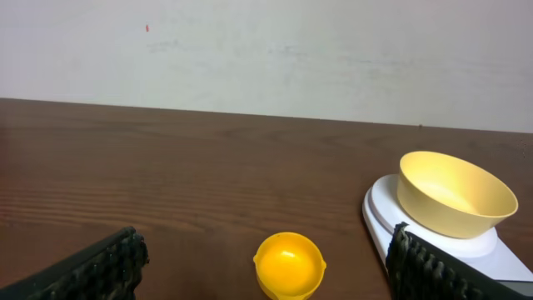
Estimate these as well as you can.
Getting the fingertips onto the scale near (x=481, y=251) requires moving 0.224 metres to the right, 0.147 metres down and 0.136 metres forward.
Measured from the fingertips, the bowl near (x=455, y=199) is 0.347 metres away.
